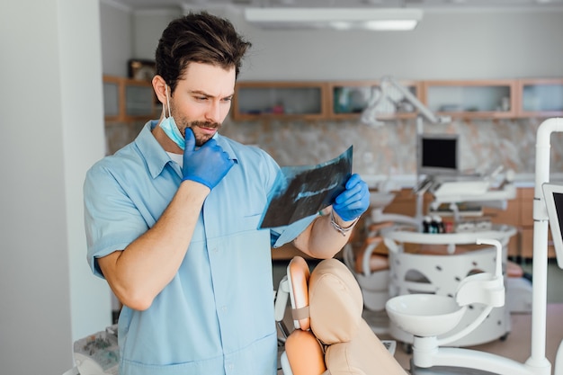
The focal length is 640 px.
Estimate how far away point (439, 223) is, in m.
3.896
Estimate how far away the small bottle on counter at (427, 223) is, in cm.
391.5
